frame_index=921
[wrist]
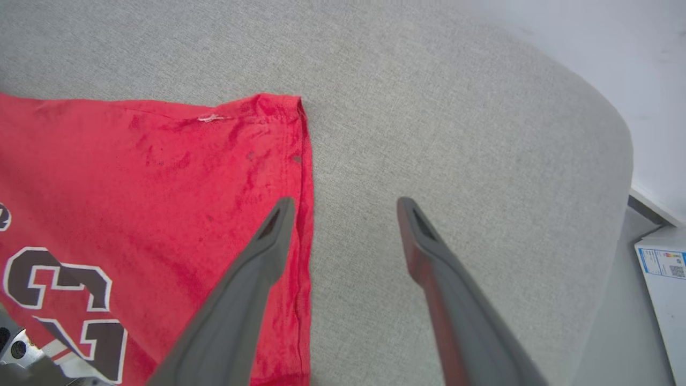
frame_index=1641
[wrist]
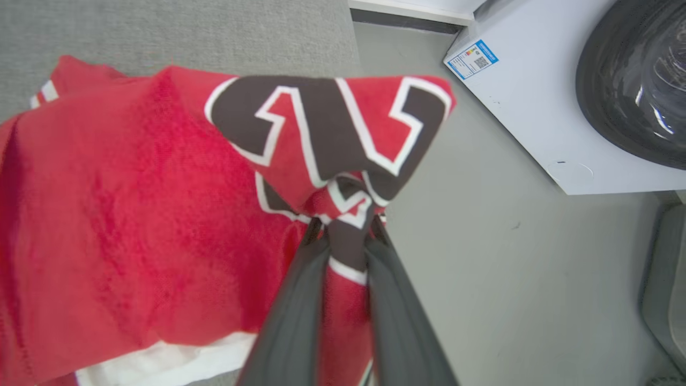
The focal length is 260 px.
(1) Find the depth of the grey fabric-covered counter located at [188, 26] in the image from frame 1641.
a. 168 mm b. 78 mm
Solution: a
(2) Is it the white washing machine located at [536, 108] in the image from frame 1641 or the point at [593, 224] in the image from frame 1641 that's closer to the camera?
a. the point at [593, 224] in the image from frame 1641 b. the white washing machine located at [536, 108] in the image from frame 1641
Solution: b
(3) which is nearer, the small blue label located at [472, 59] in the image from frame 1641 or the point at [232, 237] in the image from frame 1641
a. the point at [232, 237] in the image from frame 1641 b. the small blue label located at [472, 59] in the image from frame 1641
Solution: a
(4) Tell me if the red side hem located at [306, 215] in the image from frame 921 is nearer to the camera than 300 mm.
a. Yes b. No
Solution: a
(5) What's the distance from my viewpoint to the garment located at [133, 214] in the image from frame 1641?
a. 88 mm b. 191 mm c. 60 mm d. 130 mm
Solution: d
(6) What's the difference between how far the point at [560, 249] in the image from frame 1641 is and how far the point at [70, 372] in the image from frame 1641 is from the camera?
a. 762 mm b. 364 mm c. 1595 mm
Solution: a
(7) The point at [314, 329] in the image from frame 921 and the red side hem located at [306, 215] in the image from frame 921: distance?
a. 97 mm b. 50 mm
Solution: a
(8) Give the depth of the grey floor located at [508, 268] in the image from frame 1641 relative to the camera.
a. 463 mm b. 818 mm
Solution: b
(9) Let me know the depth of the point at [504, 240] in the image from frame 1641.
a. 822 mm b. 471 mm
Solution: a
